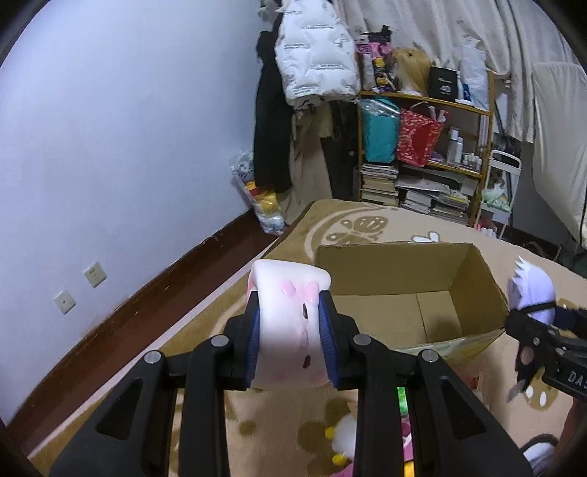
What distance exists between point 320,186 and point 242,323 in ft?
3.765

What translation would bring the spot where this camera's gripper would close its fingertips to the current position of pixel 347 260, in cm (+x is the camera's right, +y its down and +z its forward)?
(7.7, -0.6, 16.7)

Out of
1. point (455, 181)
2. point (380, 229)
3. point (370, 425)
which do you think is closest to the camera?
point (370, 425)

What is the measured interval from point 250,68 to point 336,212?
102.3cm

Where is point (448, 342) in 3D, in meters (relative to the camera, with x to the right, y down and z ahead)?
(0.150, 0.097, 0.159)

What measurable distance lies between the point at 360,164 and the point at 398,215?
63.6 cm

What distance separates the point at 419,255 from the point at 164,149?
996mm

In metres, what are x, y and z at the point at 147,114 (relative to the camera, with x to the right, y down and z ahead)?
(-0.590, -0.517, 0.691)

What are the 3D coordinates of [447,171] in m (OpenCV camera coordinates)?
(0.808, -0.347, 0.919)

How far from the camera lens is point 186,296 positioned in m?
0.997

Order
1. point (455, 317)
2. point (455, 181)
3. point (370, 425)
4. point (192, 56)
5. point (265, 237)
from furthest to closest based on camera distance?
point (265, 237) > point (455, 181) > point (192, 56) > point (455, 317) > point (370, 425)

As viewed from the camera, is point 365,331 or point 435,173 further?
point 435,173

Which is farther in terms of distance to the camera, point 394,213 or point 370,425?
point 394,213

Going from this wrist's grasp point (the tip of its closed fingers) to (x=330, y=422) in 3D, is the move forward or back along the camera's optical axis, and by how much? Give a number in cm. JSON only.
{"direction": "forward", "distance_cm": 6.8}

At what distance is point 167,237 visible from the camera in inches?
38.27

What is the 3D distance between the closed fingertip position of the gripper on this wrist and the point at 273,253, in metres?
0.370

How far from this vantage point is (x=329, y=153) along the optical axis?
1.119m

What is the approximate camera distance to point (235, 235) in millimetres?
1306

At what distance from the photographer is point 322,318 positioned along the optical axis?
0.096 m

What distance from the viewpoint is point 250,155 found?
3.707 feet

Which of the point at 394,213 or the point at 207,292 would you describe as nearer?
the point at 394,213

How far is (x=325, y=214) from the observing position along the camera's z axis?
2.009ft

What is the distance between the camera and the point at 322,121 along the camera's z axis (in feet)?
3.340

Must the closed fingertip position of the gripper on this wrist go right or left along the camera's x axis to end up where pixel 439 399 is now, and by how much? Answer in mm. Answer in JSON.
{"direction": "right", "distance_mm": 43}

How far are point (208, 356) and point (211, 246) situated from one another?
1.203 metres

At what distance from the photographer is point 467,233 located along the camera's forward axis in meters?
0.454

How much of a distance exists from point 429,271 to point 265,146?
92.1 cm
